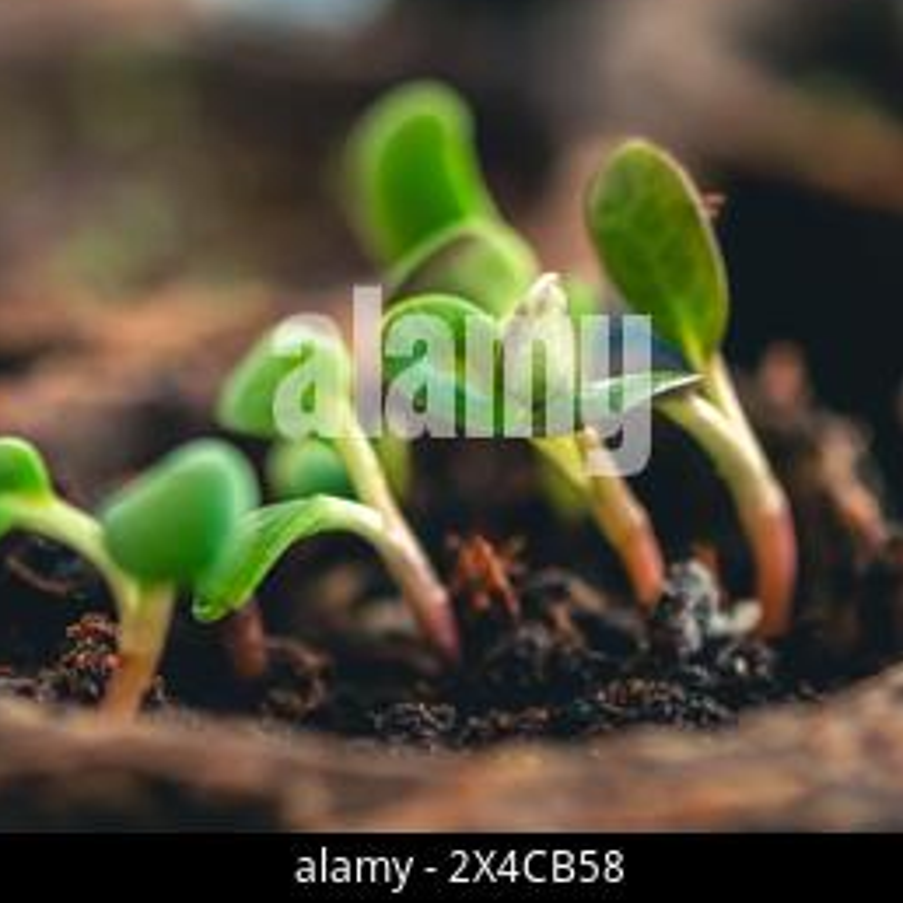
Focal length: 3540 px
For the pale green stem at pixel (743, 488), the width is 0.1 in.
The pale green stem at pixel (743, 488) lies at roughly 7.6 in from the camera.
